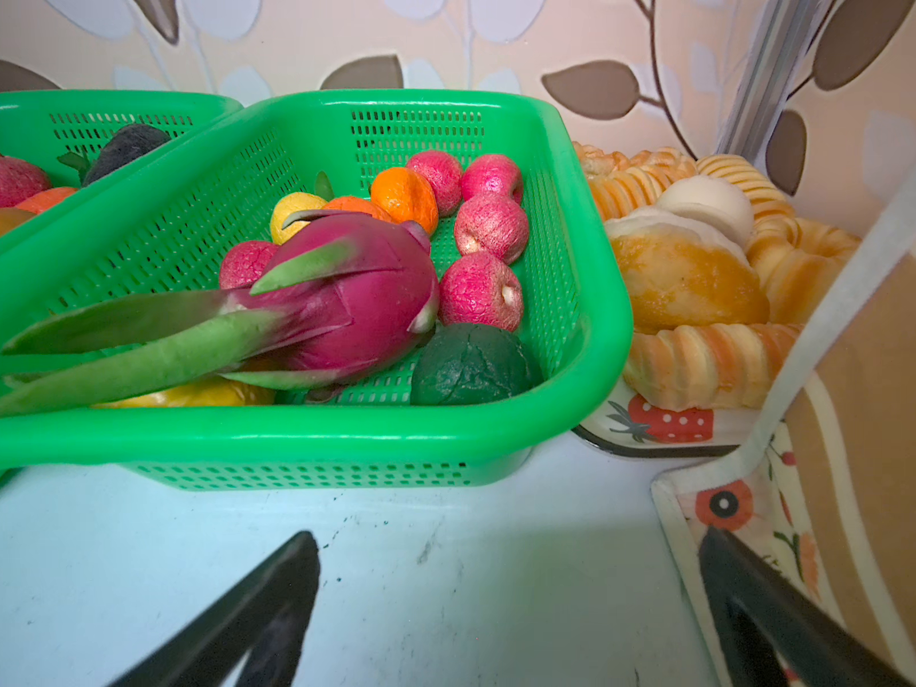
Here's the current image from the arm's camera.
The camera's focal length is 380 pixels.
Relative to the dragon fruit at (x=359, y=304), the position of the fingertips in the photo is lower.
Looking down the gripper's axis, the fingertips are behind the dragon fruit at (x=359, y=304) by 10.9cm.
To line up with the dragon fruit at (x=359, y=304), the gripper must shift left.
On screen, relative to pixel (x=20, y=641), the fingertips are higher.
